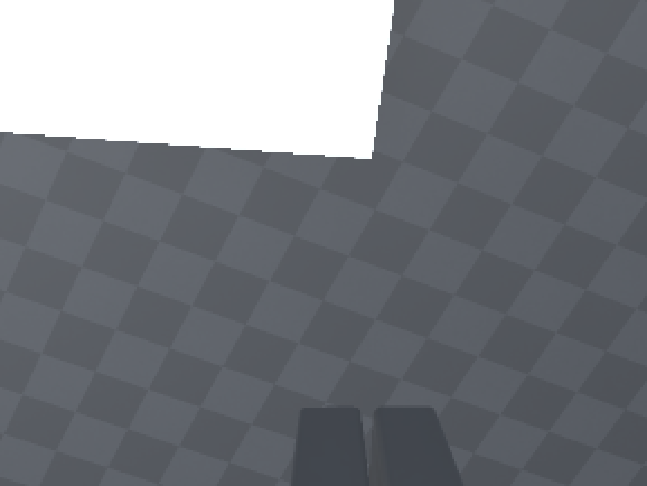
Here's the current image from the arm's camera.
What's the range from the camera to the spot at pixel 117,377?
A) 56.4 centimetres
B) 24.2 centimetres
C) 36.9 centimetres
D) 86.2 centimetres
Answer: B
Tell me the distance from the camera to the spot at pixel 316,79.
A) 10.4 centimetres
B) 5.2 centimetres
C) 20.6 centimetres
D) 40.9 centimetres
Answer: C
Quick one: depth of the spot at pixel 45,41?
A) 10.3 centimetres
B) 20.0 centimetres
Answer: B
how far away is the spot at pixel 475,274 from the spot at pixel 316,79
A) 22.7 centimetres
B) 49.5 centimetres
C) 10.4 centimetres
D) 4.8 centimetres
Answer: D
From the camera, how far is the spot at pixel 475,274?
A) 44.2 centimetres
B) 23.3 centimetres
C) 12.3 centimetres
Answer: B
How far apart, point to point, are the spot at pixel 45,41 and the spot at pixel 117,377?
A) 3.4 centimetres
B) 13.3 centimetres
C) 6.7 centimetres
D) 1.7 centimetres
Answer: C
